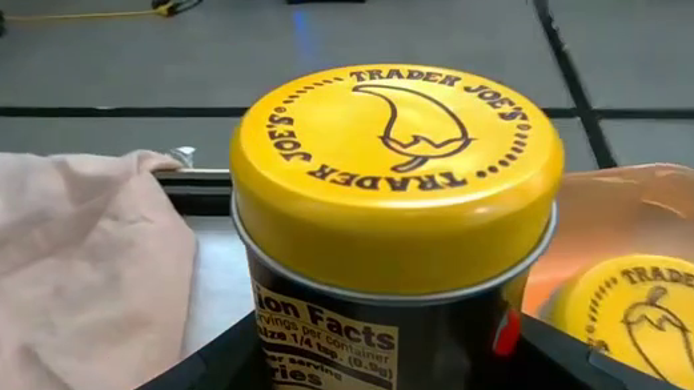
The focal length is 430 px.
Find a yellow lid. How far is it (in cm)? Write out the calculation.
Pixel: (398, 157)
Edges: (233, 180), (558, 180)
Size in the image = 558 - 233 = 325 px
Actual size ~ 4.6 cm
Distance = focal length * actual size / size in the image = 430 * 4.6 / 325 = 6.1 cm
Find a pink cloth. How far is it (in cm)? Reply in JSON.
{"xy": [52, 245], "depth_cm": 24.4}
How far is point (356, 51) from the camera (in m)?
2.056
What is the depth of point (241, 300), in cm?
22.9
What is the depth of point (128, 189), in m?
0.234
